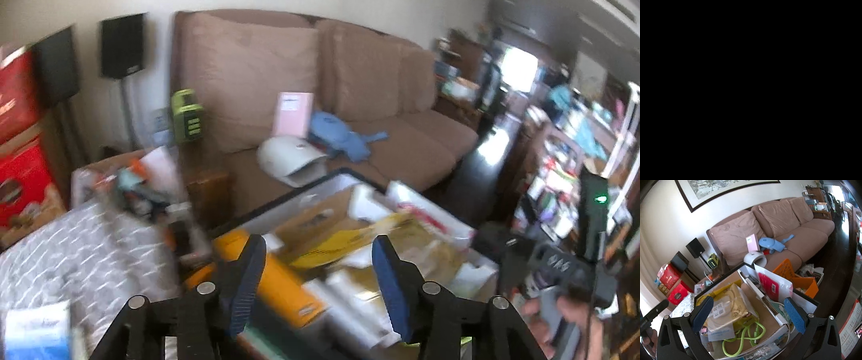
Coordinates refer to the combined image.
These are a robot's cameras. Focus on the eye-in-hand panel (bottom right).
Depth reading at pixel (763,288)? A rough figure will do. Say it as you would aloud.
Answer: Twelve inches
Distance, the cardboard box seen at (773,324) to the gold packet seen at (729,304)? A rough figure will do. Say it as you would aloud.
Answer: Four inches
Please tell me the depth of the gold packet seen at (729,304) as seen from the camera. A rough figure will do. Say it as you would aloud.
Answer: Seven inches
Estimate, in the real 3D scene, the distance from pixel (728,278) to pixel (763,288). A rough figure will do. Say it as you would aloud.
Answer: Five inches
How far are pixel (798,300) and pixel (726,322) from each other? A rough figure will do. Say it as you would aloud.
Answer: Seven inches
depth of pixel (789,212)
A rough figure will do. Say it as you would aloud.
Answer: Thirty-five inches
